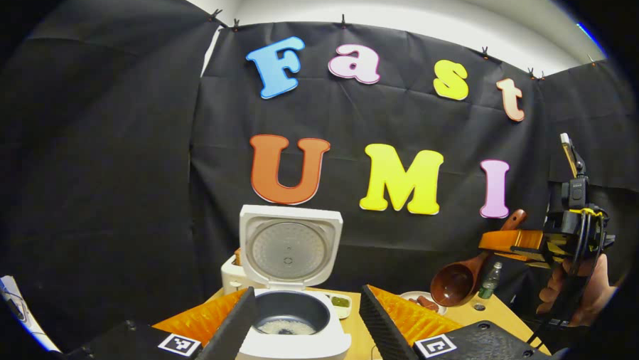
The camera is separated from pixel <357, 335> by 18 in.
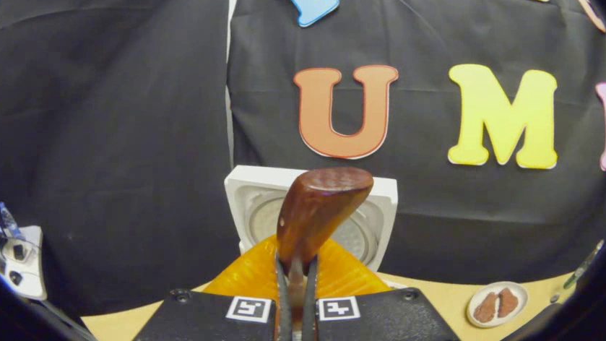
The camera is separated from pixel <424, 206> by 24 in.
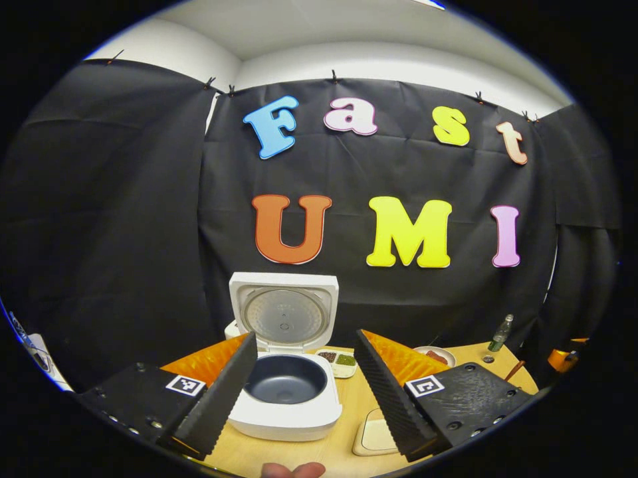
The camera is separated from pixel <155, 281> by 23 in.
